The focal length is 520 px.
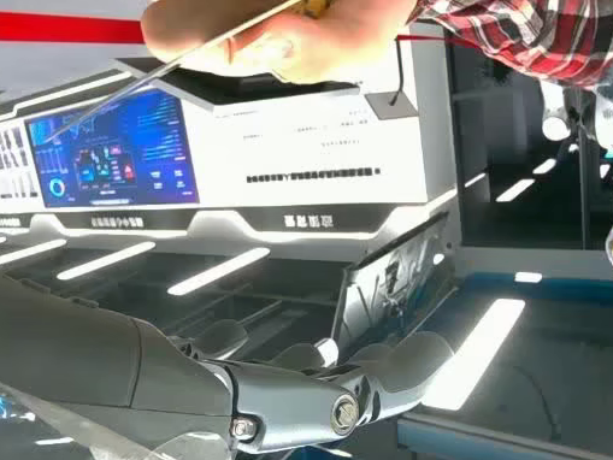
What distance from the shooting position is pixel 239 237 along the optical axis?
5.395m

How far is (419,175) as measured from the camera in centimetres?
488.1

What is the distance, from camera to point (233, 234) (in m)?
5.401

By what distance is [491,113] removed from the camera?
4.991 metres

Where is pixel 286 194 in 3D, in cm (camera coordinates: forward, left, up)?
(521.9, 21.4, 35.8)

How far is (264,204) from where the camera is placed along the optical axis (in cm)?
529.5

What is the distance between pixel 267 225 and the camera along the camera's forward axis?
17.550 feet

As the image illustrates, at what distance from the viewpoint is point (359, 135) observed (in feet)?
16.132

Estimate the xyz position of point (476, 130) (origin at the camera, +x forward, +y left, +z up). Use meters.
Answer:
(5.078, -1.640, 0.966)

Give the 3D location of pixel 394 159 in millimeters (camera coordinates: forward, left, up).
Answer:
(4906, -818, 663)

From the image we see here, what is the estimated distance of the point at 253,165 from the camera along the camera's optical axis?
205.23 inches

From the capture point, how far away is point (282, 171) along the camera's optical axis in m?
5.163
